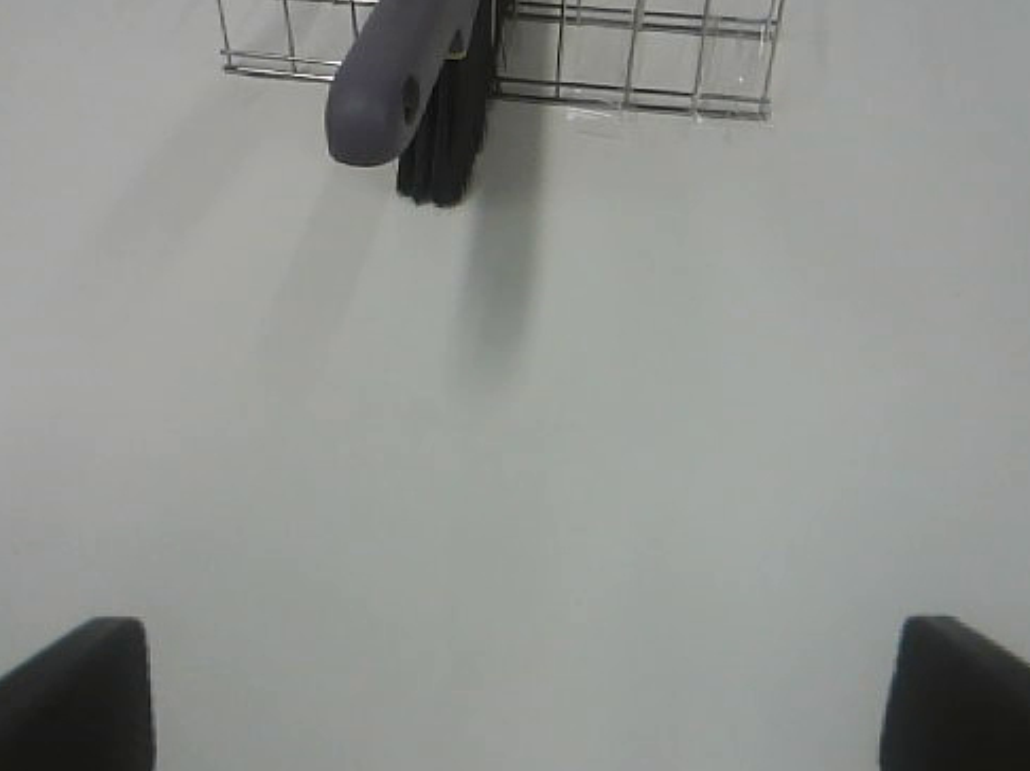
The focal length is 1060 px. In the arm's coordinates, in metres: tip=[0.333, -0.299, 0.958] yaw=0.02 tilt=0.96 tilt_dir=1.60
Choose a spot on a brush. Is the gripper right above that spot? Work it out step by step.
Brush: at (407, 64)
Spot straight below the gripper: below the image
Error right in the image ≈ -0.036 m
Error up in the image ≈ 0.273 m
Image right, in the arm's axes = (cos(yaw), sin(yaw)) = (cos(0.02), sin(0.02)) = (1.000, 0.020)
Image up, in the arm's axes = (-sin(yaw), cos(yaw)) = (-0.020, 1.000)
Move = error right · image right + error up · image up = -0.036 · (1.000, 0.020) + 0.273 · (-0.020, 1.000) = (-0.041, 0.272) m
Target = tip + move = (0.333, -0.299) + (-0.041, 0.272) = (0.292, -0.027) m
Distance to move = √((-0.041)² + 0.272²) = 0.275 m
Lined up (within 0.02 m)? 0.275 ≥ 0.02, so no
